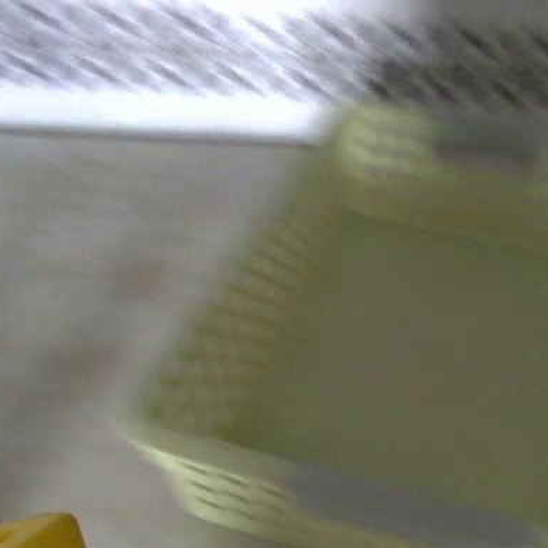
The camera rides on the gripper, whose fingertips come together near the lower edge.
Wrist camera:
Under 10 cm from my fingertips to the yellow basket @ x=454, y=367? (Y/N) N
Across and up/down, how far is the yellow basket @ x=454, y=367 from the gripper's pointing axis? right by 5.5 cm and down by 8.3 cm
